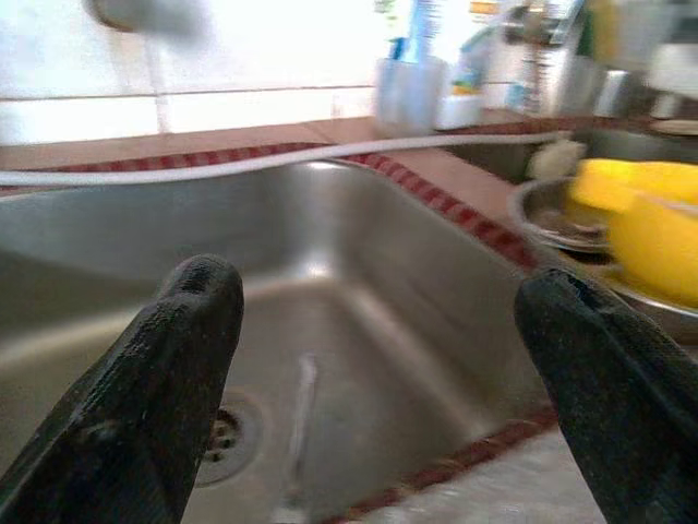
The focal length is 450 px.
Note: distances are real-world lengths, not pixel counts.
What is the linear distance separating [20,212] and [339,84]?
323 millimetres

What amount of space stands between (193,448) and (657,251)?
0.226 m

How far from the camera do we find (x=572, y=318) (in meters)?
0.082

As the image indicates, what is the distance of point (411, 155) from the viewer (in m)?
0.418

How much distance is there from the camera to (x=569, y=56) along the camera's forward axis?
540 mm

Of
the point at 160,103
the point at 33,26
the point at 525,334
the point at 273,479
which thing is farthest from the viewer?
the point at 160,103

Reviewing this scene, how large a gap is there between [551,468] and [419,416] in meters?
0.231

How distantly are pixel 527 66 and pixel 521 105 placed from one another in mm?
48

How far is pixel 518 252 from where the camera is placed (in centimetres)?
28.4

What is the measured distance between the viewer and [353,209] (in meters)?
0.420

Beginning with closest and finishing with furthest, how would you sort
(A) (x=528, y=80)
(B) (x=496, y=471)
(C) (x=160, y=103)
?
(B) (x=496, y=471) < (C) (x=160, y=103) < (A) (x=528, y=80)

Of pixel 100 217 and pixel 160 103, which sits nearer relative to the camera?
pixel 100 217

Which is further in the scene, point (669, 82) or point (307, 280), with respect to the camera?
point (669, 82)

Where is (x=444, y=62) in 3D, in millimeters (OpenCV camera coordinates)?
(92, -206, 456)

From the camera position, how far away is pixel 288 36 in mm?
434

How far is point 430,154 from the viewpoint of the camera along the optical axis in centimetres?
42.1

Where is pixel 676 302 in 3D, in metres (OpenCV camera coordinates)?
(0.157, 0.020, 0.215)

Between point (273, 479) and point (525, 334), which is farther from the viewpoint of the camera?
point (273, 479)

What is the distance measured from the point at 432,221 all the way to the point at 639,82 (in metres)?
0.490

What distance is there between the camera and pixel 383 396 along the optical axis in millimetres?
367

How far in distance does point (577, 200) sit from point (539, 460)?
0.542 feet

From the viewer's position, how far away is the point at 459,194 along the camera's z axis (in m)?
0.348

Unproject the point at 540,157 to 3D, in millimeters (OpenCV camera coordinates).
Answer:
(237, -132, 563)
